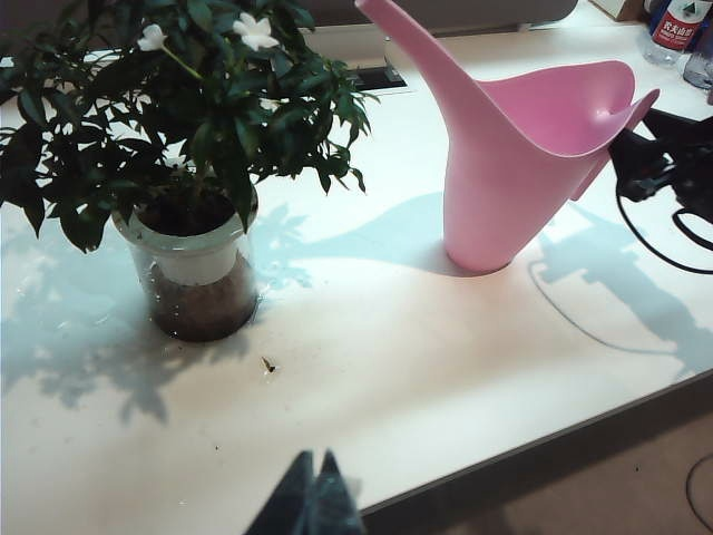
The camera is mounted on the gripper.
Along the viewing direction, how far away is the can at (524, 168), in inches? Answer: About 16.7 inches
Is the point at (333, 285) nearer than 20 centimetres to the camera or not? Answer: No
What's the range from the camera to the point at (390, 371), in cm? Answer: About 48.5 centimetres
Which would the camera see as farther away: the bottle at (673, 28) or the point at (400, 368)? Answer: The bottle at (673, 28)
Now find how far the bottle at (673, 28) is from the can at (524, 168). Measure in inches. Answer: About 30.2 inches
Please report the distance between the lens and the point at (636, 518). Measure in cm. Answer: About 107.9 centimetres
